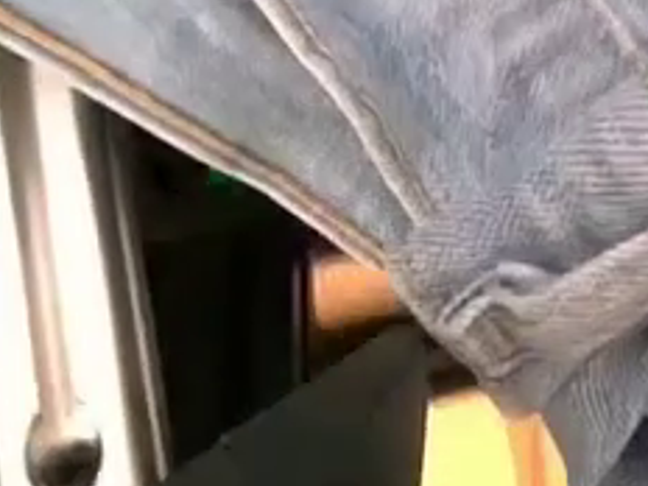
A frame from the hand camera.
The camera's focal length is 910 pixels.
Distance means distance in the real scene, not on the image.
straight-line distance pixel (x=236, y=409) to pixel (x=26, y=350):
4.4 cm.
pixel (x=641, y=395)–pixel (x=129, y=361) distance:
8.1 cm.
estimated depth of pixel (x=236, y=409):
18.0 cm.
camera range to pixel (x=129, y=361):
14.7 cm.
